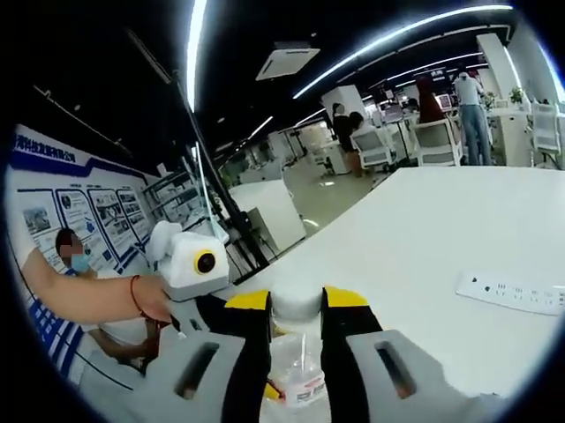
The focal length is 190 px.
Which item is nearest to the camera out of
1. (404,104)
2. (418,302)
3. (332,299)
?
(332,299)

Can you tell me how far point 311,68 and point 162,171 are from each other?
447.7cm

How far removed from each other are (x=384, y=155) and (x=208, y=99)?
345.7cm

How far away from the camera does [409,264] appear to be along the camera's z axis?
304mm

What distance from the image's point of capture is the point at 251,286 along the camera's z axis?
0.459 m

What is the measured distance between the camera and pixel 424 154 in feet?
5.195

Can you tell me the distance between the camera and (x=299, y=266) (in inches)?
18.56

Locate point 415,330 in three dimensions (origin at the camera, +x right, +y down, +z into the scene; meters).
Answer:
(0.179, 0.183, 0.180)

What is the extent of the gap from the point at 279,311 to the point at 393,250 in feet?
1.167

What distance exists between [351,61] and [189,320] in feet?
17.878

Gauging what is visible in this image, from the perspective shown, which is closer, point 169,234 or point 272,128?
point 169,234

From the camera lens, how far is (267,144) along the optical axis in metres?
5.076

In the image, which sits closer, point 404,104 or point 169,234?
point 169,234

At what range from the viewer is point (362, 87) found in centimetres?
449.1

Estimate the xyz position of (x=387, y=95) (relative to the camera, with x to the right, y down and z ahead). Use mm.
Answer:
(1597, -1857, 2451)

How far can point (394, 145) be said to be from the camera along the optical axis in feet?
9.632

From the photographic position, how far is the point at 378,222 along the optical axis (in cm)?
50.0

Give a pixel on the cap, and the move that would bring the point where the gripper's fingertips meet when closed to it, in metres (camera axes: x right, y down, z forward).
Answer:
(296,303), offset (-0.009, 0.001, -0.032)
